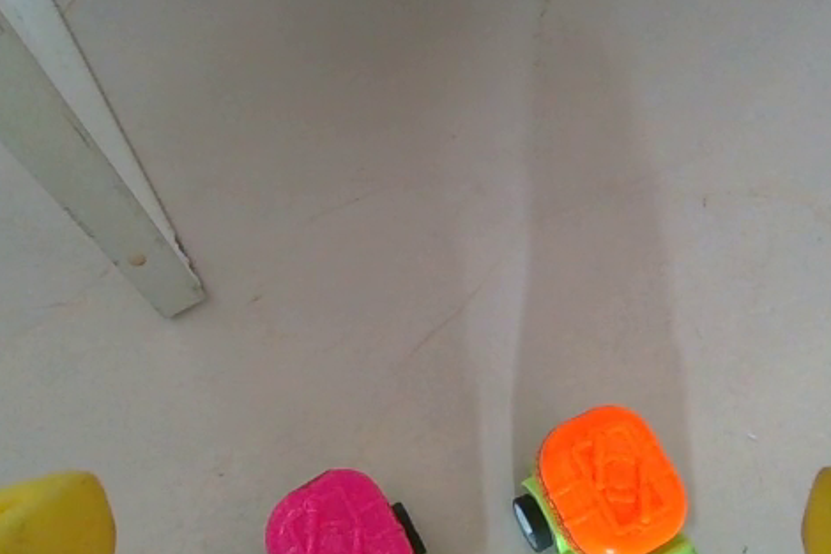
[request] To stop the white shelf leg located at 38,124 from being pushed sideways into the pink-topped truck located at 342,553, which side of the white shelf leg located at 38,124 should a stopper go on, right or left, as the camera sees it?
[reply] right
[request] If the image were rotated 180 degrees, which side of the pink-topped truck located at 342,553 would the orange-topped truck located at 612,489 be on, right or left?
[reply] left
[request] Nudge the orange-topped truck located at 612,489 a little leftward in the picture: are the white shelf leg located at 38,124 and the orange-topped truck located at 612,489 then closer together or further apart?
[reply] closer together
